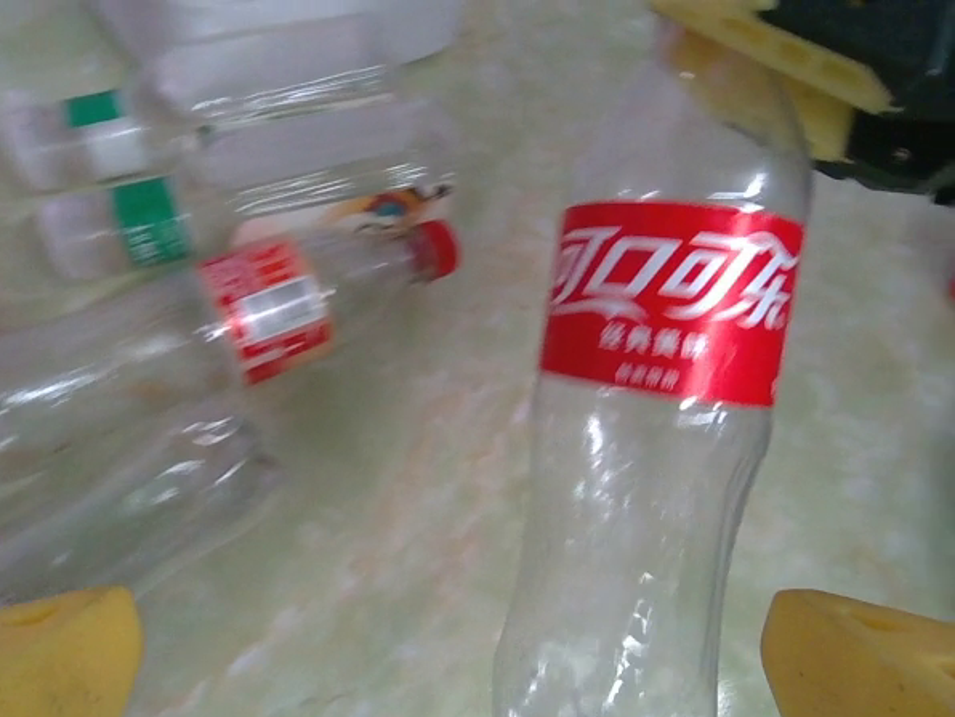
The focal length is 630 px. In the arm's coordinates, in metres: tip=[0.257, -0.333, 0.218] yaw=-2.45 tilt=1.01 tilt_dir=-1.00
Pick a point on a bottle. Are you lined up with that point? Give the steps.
Bottle: at (675, 271)
Going straight down, the gripper lands at: (363, 669)
Error right in the image ≈ 0.054 m
Error up in the image ≈ 0.075 m
Image right, in the arm's axes = (cos(yaw), sin(yaw)) = (cos(-2.45), sin(-2.45)) = (-0.770, -0.638)
Image up, in the arm's axes = (-sin(yaw), cos(yaw)) = (0.638, -0.770)
Move = error right · image right + error up · image up = 0.054 · (-0.770, -0.638) + 0.075 · (0.638, -0.770) = (0.006, -0.092) m
New position = tip + move = (0.257, -0.333) + (0.006, -0.092) = (0.263, -0.425) m
Length of the move = √(0.006² + (-0.092)²) = 0.092 m
Lined up (within 0.02 m)? 0.092 ≥ 0.02, so no
